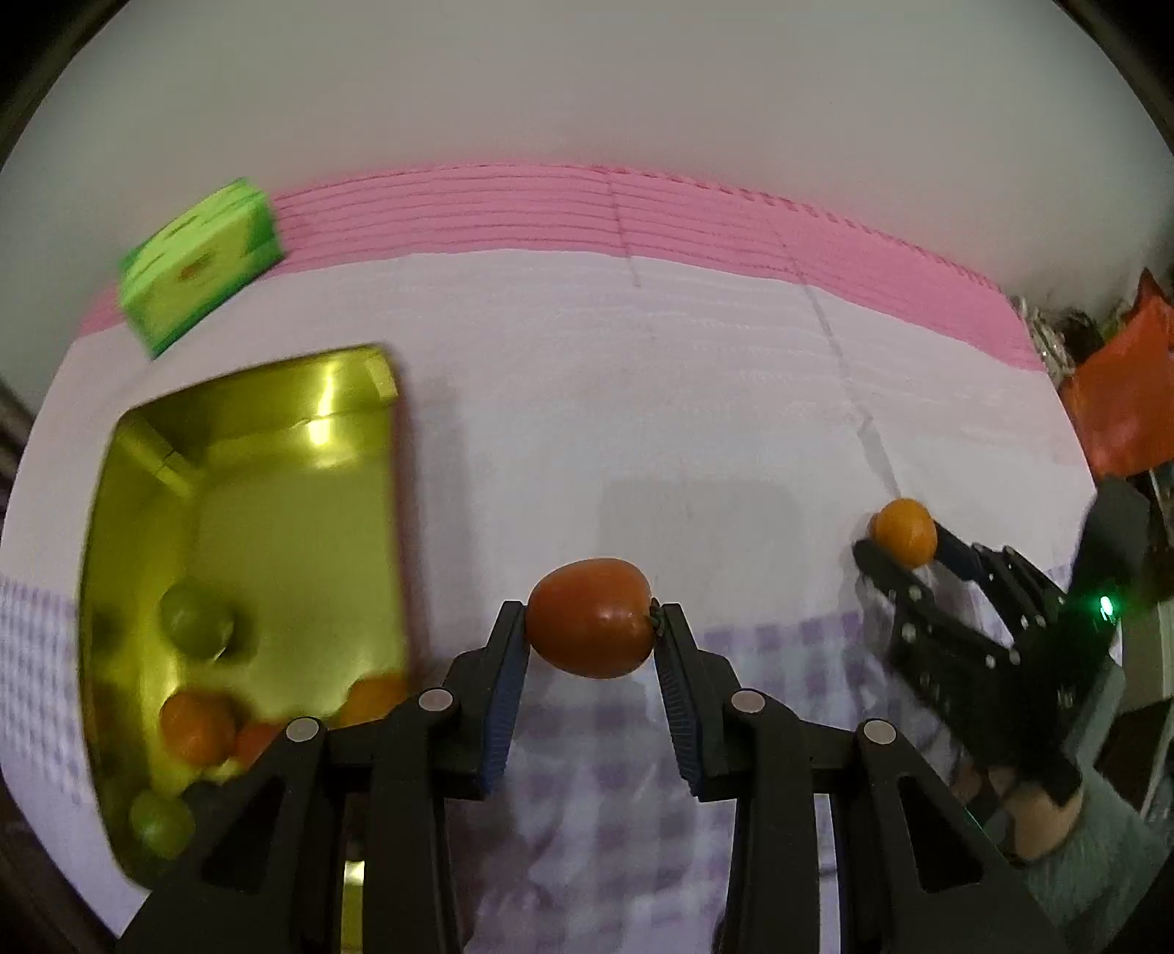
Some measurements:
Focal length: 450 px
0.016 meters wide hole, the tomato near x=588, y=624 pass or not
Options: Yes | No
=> No
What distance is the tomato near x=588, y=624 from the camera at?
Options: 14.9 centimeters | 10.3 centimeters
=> 10.3 centimeters
